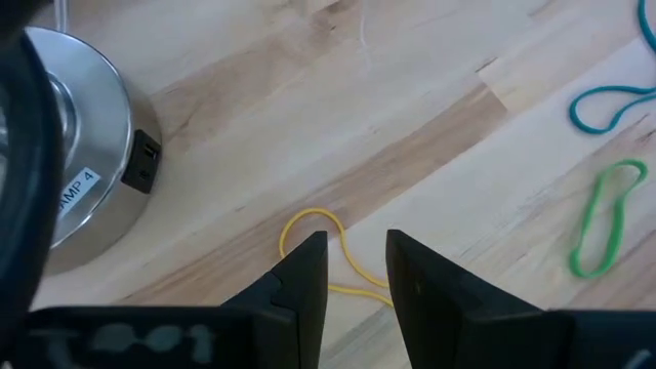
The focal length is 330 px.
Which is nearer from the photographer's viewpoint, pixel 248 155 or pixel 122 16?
pixel 248 155

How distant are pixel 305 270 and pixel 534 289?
0.158m

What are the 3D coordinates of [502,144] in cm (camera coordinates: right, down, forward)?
(10.5, -2.7, 20.0)

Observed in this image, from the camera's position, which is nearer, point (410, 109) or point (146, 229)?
point (146, 229)

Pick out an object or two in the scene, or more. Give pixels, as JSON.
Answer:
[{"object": "yellow rubber band", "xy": [333, 246]}, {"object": "green band", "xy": [605, 217]}]

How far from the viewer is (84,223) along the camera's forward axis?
14.8cm

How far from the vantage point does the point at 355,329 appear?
16.8 centimetres

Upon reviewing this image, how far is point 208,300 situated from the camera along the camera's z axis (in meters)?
0.169

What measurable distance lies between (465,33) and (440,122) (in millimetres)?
70

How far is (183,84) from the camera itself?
0.659 feet

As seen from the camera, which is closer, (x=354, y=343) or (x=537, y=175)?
(x=354, y=343)

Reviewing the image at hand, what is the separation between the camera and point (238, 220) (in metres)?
0.180

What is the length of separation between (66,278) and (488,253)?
22.3cm

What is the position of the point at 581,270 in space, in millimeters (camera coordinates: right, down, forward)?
(139, 45, 181)

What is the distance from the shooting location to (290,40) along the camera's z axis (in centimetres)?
21.3

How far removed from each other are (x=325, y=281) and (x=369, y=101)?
0.461ft

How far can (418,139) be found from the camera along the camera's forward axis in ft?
0.651

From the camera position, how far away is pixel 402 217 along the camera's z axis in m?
0.185
